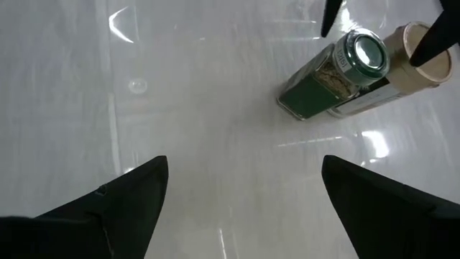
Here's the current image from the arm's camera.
Prompt: For a person standing where the camera is and facing the same way, which hand, left or right, is farther from the tan-lidded jar @ (407,79)?
Response: Left

Prompt: To tow the tan-lidded jar @ (407,79) toward the nearer side edge of the picture, do you pull it left?
Response: No

